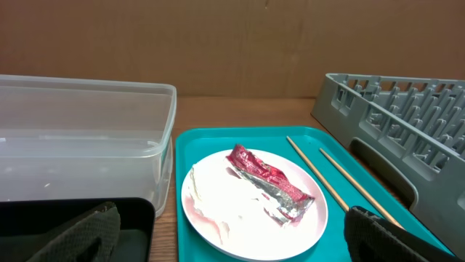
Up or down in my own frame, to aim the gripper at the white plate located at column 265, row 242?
down
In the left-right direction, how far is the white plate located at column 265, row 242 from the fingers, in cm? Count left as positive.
-3.7
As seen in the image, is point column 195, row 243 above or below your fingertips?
below
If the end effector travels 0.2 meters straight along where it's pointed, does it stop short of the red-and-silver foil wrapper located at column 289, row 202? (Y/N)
N
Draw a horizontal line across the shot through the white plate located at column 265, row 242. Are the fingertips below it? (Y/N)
N
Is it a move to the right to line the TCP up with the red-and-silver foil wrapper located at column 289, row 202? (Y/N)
Y
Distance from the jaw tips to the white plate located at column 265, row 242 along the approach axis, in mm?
111
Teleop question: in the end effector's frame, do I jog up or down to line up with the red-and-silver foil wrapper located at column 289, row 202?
down
